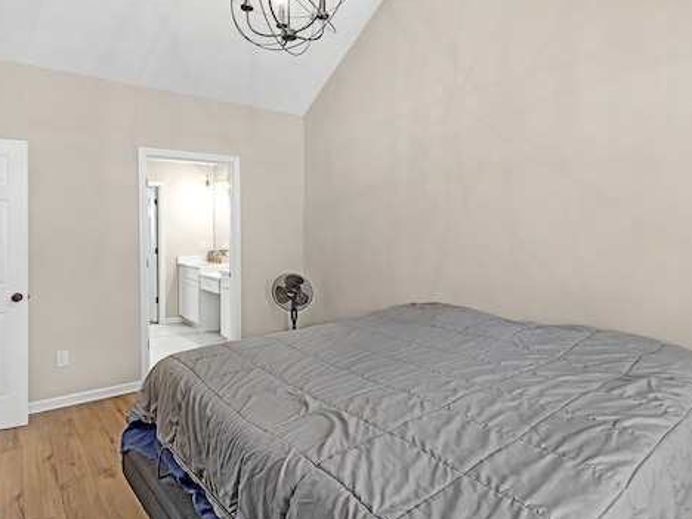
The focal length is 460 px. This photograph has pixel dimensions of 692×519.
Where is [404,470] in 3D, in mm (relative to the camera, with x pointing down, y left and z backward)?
(507, -142, -1118)

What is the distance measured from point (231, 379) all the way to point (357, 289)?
2.29 m

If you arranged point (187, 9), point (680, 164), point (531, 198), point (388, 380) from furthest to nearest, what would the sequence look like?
point (187, 9), point (531, 198), point (680, 164), point (388, 380)

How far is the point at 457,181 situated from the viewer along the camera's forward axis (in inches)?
120

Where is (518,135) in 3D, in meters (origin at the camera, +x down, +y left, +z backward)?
(-0.75, -1.04, -2.68)

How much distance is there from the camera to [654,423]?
1.33m

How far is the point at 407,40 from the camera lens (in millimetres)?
3363

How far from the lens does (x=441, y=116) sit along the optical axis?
3123 mm

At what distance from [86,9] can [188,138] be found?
3.86 ft

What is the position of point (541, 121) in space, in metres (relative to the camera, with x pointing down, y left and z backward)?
(-0.79, -1.12, -2.55)

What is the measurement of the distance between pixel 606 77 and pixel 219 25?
2.67 m

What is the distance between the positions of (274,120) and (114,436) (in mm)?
2938

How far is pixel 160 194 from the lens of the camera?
608 cm

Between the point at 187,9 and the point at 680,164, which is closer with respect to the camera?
the point at 680,164

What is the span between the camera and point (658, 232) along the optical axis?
2136mm

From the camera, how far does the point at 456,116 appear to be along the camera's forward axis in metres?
3.03

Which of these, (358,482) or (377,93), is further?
(377,93)

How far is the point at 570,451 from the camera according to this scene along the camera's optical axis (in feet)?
3.88

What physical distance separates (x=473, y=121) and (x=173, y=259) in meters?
4.73

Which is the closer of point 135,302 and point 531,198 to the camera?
point 531,198

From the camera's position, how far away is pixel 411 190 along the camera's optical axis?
339cm

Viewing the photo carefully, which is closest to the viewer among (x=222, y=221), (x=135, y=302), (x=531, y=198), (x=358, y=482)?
(x=358, y=482)

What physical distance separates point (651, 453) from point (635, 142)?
1.59 metres
